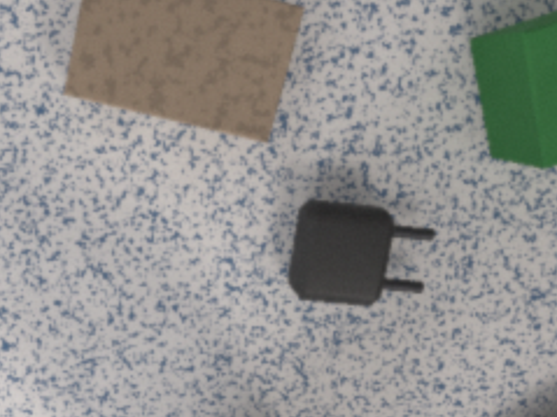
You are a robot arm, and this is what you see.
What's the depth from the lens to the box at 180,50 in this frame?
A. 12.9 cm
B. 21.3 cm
B
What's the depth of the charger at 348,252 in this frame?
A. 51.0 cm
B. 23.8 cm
B
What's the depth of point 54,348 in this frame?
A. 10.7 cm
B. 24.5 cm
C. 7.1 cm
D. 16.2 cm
B
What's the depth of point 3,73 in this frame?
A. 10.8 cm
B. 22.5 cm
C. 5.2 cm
B
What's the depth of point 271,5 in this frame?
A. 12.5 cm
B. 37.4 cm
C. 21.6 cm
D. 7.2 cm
C
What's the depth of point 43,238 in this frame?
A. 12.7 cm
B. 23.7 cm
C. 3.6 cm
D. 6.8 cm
B
